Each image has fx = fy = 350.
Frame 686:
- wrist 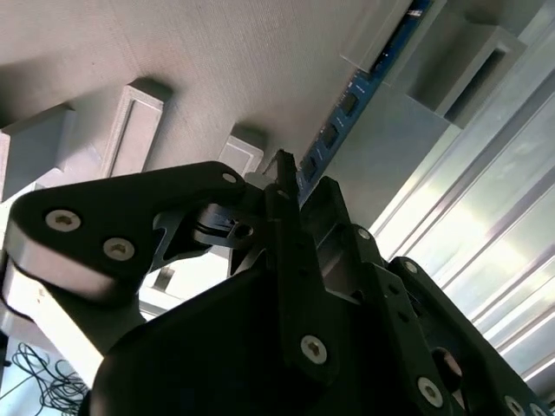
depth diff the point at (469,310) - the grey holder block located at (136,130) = 8 centimeters
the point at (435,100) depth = 14 centimeters
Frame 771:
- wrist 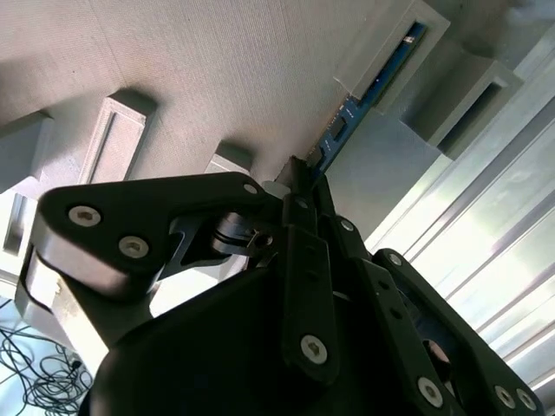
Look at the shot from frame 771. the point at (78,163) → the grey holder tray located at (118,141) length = 3 centimeters
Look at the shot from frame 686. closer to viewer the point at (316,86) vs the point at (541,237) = the point at (316,86)
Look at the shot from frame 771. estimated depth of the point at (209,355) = 6 centimeters
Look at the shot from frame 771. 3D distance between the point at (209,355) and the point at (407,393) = 4 centimeters
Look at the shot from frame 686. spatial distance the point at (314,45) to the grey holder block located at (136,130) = 9 centimeters
